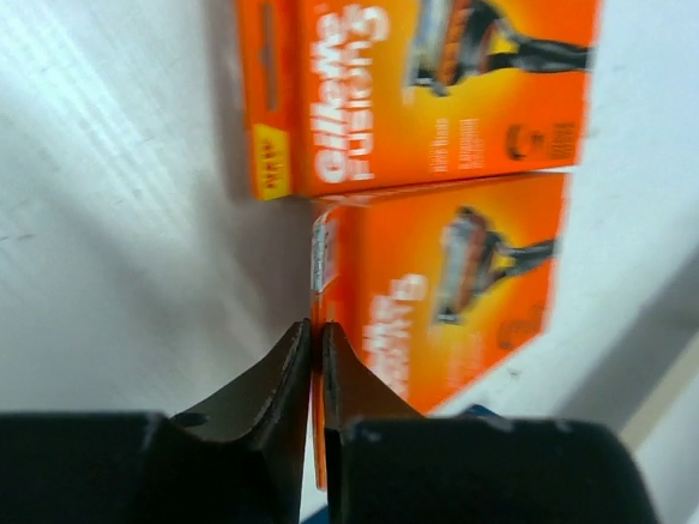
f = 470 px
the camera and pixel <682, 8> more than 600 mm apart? no
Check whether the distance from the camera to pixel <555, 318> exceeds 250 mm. yes
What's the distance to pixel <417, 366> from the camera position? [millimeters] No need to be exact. 201 mm
